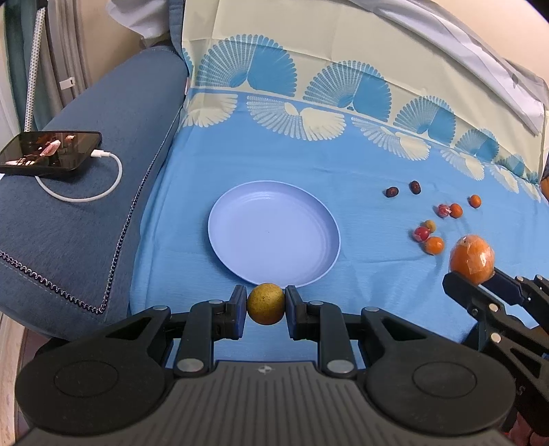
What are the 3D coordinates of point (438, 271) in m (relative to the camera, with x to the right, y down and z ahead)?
(0.317, 0.078, 0.391)

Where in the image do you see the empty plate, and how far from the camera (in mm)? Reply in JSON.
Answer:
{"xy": [274, 237], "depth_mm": 388}

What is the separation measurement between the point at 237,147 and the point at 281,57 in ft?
0.95

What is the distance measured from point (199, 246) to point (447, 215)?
0.52 m

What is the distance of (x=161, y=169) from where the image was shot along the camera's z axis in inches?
17.59

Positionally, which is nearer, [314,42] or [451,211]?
[451,211]

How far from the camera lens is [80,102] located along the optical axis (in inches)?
11.81

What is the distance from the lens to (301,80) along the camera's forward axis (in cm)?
60.0

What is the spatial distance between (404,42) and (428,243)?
0.58m

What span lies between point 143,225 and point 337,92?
1.979 feet

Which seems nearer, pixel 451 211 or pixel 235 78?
pixel 451 211

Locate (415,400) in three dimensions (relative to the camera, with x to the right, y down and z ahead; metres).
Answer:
(0.034, 0.039, 0.041)

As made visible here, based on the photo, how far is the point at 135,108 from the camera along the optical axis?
0.35 m

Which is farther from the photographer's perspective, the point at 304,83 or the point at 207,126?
the point at 304,83

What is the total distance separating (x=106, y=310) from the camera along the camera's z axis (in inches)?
9.01

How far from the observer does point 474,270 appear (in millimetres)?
132

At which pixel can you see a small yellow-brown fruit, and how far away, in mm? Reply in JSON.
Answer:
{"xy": [266, 303], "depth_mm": 126}

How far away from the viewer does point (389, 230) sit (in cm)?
44.0

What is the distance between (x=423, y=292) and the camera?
360 mm
